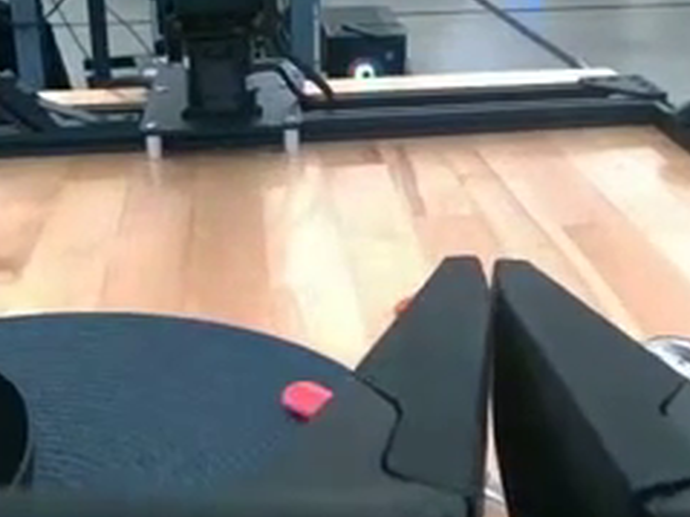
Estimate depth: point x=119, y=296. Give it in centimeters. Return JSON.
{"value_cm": 55.8}
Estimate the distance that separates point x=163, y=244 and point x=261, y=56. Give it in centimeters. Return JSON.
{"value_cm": 23.7}
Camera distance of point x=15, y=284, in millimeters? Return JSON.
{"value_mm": 572}
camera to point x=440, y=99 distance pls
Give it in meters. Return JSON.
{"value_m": 0.864}
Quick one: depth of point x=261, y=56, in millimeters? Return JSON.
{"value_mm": 787}
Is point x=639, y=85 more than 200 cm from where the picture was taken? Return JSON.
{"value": false}
